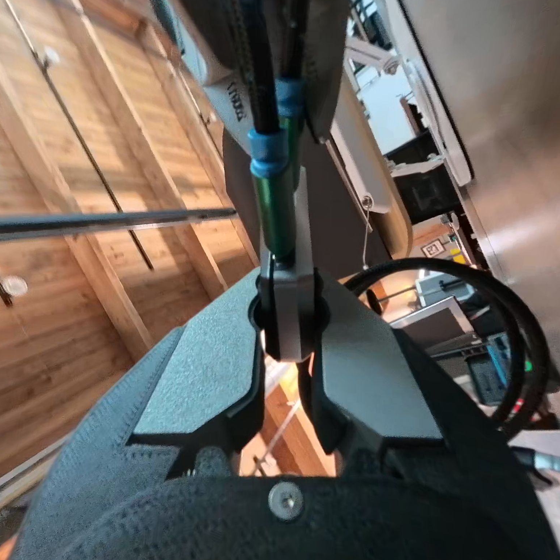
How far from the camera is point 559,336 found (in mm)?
234

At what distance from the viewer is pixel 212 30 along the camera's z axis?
0.103m

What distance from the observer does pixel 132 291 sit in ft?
9.709

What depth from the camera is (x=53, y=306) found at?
2.374 metres

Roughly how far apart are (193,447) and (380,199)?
273mm

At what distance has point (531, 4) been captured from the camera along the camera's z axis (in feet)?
0.295

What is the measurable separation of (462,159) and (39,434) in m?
2.743

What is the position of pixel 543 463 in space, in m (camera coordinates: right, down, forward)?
(0.177, 0.124, 0.183)

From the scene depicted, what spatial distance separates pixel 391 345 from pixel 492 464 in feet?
0.118

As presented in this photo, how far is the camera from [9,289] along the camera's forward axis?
201.5 cm

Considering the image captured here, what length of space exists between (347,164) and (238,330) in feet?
0.800

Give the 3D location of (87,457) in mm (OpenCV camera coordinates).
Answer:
(-39, 37, 59)

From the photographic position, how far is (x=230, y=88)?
0.357ft

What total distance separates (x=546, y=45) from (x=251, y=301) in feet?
0.399

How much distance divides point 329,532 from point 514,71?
16.6 centimetres

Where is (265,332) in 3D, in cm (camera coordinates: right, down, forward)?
(-0.5, 1.9, 10.1)

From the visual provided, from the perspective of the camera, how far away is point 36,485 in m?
1.486

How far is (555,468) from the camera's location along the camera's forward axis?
0.178 m
